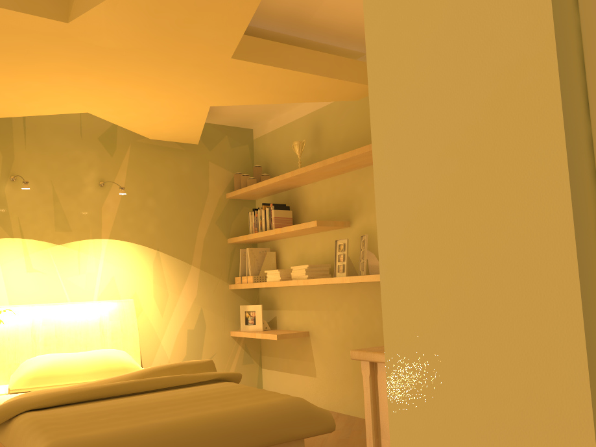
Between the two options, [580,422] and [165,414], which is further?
[165,414]

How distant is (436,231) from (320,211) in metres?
3.60

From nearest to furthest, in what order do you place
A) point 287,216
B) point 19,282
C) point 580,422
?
point 580,422
point 19,282
point 287,216

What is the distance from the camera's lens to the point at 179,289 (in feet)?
15.6

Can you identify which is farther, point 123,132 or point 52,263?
point 123,132

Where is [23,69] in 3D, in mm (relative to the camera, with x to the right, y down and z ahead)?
(-1477, -826, 3122)

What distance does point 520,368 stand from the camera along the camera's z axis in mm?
723

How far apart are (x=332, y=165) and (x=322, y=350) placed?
4.74 feet

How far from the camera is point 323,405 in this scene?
434cm

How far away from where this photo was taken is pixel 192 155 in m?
4.97

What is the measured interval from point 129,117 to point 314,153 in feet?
4.63

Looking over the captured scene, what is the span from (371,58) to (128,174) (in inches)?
155

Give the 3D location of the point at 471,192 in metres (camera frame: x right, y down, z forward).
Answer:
(0.24, -0.04, 0.79)

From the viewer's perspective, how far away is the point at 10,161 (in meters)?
4.16

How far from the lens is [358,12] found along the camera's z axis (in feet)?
10.3

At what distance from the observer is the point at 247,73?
3.31 meters

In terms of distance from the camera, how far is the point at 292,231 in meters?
4.24

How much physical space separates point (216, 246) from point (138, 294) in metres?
0.79

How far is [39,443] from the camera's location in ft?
6.89

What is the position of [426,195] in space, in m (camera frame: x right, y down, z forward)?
(0.19, -0.04, 0.86)

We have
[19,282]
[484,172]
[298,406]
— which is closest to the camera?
[484,172]

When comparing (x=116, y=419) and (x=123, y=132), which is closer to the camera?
(x=116, y=419)

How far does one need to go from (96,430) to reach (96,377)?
4.93 feet
